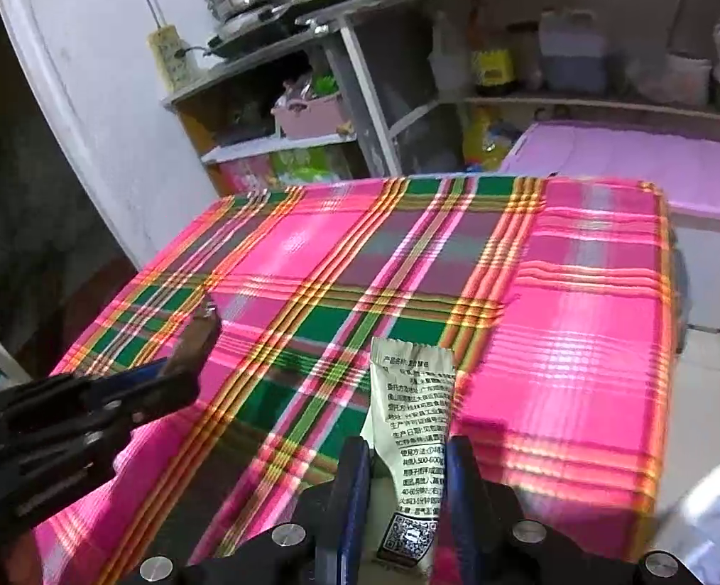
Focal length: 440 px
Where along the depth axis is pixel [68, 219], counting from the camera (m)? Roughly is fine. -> 2.47 m
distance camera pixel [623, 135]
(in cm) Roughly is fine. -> 81 cm
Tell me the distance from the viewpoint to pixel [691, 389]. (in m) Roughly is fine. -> 0.65 m
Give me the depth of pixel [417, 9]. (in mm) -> 1032 mm
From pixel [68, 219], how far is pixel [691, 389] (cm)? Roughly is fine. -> 327 cm
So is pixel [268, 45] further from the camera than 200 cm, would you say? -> Nope
